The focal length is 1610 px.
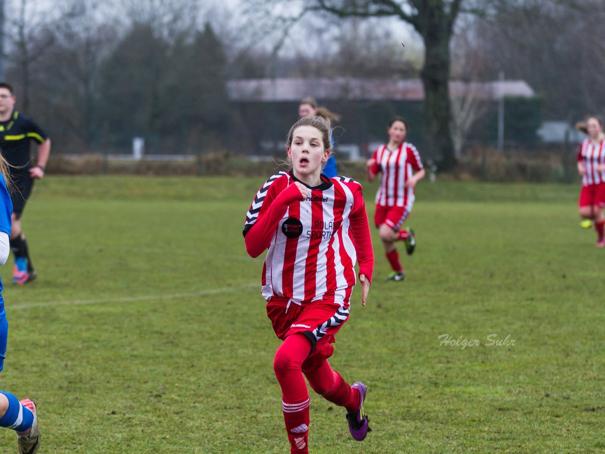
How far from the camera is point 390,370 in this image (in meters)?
10.8

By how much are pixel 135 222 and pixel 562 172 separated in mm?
29152

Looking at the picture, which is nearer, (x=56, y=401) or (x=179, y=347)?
(x=56, y=401)

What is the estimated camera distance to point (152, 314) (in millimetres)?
14715

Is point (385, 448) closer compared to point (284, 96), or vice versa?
point (385, 448)

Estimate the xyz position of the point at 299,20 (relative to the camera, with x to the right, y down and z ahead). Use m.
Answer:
(-0.11, -7.31, 57.13)

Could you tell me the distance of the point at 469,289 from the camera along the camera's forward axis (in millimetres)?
17589

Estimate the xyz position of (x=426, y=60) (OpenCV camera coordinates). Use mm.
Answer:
(4689, -6283, 60675)

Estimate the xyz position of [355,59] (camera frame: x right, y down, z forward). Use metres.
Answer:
(2.61, -8.24, 79.06)

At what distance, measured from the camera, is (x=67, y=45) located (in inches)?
3104

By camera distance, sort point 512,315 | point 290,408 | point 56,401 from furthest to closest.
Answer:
point 512,315, point 56,401, point 290,408

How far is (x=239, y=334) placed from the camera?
517 inches

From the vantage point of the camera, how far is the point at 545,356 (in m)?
11.5

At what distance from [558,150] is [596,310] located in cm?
4778

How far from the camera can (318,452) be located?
25.6 feet

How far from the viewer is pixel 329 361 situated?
11.4 metres

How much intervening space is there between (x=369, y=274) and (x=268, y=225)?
1.02m

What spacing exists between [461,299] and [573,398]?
6.85 m

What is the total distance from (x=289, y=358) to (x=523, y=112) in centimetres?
6418

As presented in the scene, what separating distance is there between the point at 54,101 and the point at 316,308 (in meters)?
62.5

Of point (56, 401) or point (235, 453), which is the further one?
point (56, 401)

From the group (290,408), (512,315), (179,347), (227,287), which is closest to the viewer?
(290,408)

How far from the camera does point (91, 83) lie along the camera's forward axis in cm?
7246
